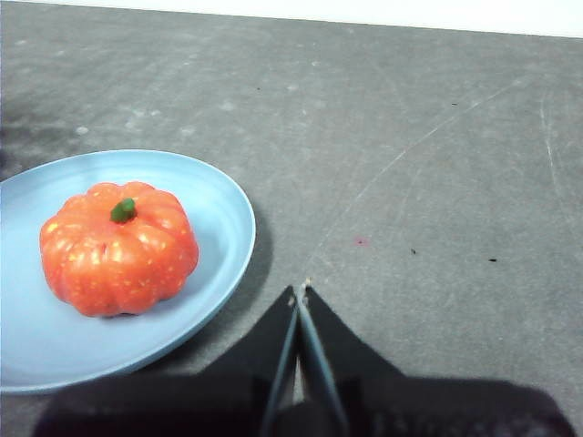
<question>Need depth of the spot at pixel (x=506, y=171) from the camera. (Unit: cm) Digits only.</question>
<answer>35.9</answer>
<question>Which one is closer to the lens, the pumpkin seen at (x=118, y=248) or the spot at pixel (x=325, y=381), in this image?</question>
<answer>spot at pixel (x=325, y=381)</answer>
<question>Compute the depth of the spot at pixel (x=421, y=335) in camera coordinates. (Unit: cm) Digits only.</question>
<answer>23.5</answer>
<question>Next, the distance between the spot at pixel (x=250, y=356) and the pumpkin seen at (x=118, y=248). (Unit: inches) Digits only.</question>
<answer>5.7</answer>
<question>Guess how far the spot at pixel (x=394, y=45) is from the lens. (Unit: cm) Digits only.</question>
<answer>60.6</answer>
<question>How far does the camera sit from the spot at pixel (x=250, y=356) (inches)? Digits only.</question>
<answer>3.3</answer>
